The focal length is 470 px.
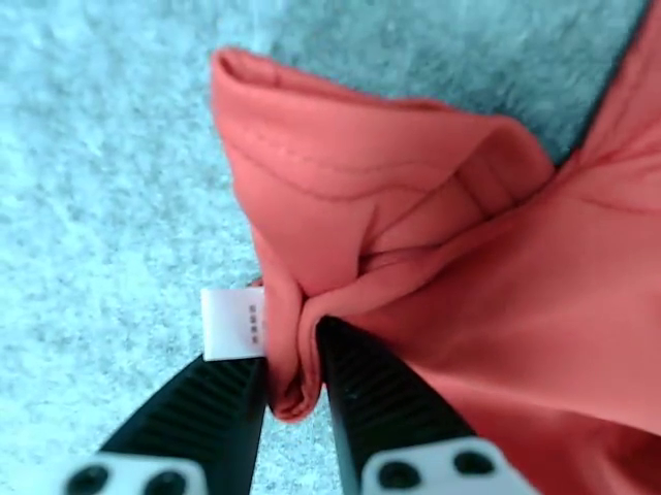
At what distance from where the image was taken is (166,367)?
14.9 cm

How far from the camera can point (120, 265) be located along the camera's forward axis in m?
0.128

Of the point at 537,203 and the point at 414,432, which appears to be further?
the point at 537,203

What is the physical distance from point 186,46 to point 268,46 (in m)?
0.018

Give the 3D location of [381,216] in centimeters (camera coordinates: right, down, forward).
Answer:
(1.6, -0.6, 11.7)

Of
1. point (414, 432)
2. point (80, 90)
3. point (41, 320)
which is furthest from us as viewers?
point (41, 320)

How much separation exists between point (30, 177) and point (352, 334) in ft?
0.288

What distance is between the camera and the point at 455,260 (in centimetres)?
12.6

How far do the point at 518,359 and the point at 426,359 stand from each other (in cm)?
2.6

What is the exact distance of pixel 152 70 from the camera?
10.5 centimetres

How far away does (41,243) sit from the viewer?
124mm

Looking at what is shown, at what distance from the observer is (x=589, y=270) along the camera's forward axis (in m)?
0.124

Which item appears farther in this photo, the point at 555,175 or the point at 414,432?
the point at 555,175

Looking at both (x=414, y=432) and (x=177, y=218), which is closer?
(x=414, y=432)

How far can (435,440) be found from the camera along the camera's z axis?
8.1cm

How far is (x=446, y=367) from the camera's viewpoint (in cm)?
13.3

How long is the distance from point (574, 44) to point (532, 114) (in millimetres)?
17

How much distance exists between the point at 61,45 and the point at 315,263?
0.074 metres

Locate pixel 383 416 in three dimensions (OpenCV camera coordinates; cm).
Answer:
(1.2, 3.3, 8.8)

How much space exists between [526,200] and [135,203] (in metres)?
0.099

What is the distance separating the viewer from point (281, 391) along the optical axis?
4.76 inches

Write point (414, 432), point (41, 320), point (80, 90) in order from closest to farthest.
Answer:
point (414, 432) < point (80, 90) < point (41, 320)

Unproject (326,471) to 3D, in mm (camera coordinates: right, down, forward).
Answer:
(4, 84, 173)
